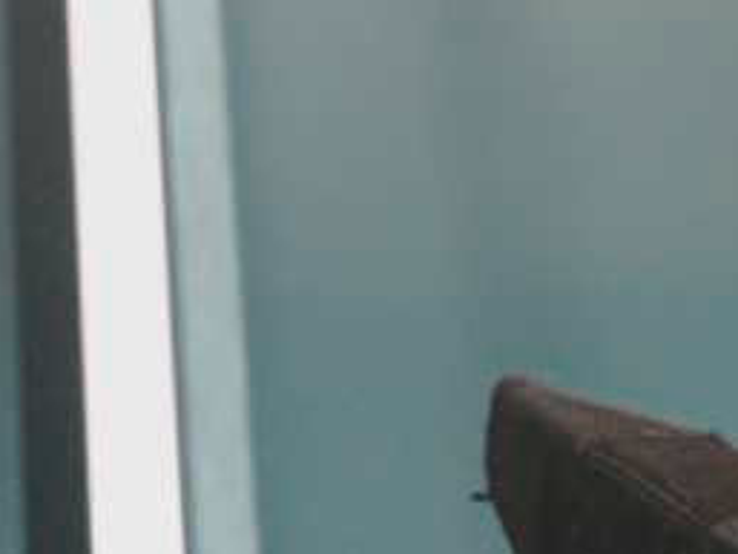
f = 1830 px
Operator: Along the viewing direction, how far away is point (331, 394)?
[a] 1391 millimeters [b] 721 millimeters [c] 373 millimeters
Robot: c
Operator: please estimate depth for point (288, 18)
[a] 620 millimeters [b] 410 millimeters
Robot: b
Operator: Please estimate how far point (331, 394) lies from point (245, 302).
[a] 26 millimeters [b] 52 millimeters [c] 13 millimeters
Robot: a
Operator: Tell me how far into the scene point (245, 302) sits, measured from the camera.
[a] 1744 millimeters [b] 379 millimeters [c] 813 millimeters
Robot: b
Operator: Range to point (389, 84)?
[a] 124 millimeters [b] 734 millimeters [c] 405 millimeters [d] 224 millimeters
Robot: c
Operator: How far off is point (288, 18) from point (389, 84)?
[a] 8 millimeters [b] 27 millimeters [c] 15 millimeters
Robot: b
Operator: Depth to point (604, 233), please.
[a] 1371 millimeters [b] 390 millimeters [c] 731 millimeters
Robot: b
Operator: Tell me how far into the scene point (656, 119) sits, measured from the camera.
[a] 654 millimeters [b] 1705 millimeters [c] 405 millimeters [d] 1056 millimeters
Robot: c
